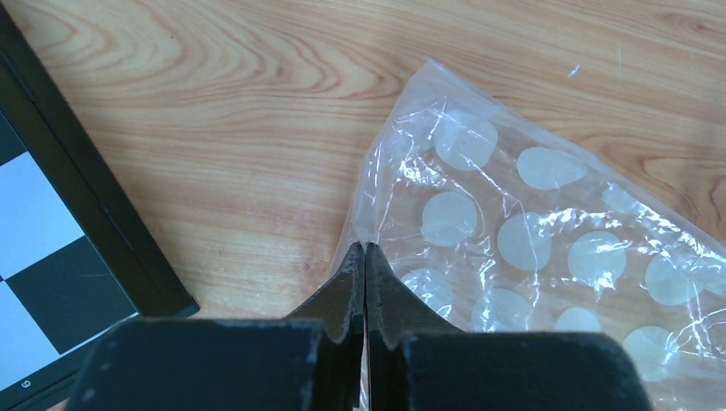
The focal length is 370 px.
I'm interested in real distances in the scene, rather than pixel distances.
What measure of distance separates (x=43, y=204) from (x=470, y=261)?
7.05 inches

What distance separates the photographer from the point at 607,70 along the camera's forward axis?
0.574 feet

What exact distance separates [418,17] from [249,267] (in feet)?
0.465

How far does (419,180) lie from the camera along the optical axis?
0.573 ft

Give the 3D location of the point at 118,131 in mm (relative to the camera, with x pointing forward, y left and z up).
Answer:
(169, 116, 36)

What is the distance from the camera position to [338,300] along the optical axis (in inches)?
3.46

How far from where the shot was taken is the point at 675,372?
0.640 feet

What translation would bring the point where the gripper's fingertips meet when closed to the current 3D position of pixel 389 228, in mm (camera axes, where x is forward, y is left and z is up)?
(27, -11, 8)

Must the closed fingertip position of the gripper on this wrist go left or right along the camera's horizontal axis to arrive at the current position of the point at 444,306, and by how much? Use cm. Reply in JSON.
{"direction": "right", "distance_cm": 3.9}

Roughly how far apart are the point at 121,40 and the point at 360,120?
11.3 cm

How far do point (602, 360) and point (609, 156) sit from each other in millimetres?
182

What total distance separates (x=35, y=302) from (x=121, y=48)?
0.369 ft

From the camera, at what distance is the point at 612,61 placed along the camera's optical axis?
175 mm

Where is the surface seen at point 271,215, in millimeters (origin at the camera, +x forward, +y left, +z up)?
(177, 47, -3)

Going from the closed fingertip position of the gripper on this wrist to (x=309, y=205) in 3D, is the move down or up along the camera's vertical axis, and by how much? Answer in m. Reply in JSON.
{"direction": "up", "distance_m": 0.019}

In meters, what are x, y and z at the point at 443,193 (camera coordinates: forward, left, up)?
(0.176, -0.035, 0.007)

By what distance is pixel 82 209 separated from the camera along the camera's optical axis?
142 mm

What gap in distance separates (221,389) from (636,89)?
8.51 inches

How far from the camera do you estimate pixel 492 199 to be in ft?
0.585

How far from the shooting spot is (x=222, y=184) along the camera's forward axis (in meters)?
0.174

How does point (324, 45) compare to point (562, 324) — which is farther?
point (562, 324)

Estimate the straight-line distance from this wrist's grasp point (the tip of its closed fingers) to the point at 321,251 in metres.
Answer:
0.037

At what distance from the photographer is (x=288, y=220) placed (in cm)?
17.7
